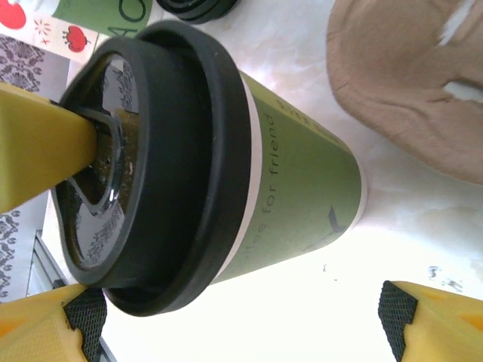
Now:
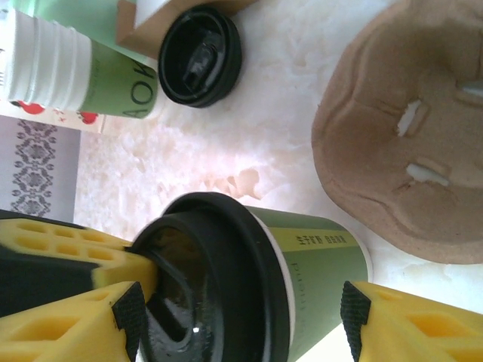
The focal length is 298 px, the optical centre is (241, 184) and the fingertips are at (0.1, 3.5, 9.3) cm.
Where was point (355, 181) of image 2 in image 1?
[378, 86]
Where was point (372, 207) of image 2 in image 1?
[399, 114]
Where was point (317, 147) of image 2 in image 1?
[333, 40]
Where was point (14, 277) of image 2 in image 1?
out of view
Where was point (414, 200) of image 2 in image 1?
[456, 114]
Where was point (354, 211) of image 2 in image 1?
[373, 119]
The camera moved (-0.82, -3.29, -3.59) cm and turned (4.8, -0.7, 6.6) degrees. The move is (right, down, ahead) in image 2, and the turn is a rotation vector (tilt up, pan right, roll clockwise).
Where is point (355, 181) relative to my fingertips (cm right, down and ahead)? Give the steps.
Same point in image 1: (378, 86)
Lens distortion: small
Without the rotation = (378, 86) rotated by (-4.8, 0.7, -6.6) degrees = (368, 98)
Disparity in y = 98 − 181 = -83 px
Pixels from centre = 98 − 184 = -86 px
Depth = (focal length × move down − pixels from centre × move ahead) / disparity = (298 × (-3.29) − (-86) × (-3.59)) / (-83) = (-980.42 − 308.74) / (-83) = -1289.16 / (-83) = 15.5 cm
Right of the camera = (x − centre x) × depth / focal length = (355 − 241) × 15.5 / 298 = 5.9 cm
Down from the camera = (y − centre y) × depth / focal length = (181 − 184) × 15.5 / 298 = -0.2 cm
Offset = (right, down, depth) − fingertips = (5.9, -0.2, 15.5) − (0.1, 3.5, 9.3) = (5.8, -3.7, 6.2) cm
Between the fingers? no
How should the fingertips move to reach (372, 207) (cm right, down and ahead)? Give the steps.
Same point in image 1: (399, 114)
Lens distortion: small
Without the rotation = (399, 114) rotated by (-4.8, 0.7, -6.6) degrees = (393, 122)
Disparity in y = 122 − 207 = -85 px
Pixels from centre = 122 − 184 = -62 px
Depth = (focal length × move down − pixels from centre × move ahead) / disparity = (298 × (-3.29) − (-62) × (-3.59)) / (-85) = (-980.42 − 222.58) / (-85) = -1203 / (-85) = 14.2 cm
Right of the camera = (x − centre x) × depth / focal length = (372 − 241) × 14.2 / 298 = 6.2 cm
Down from the camera = (y − centre y) × depth / focal length = (207 − 184) × 14.2 / 298 = 1.1 cm
Offset = (right, down, depth) − fingertips = (6.2, 1.1, 14.2) − (0.1, 3.5, 9.3) = (6.1, -2.4, 4.9) cm
Between the fingers? no
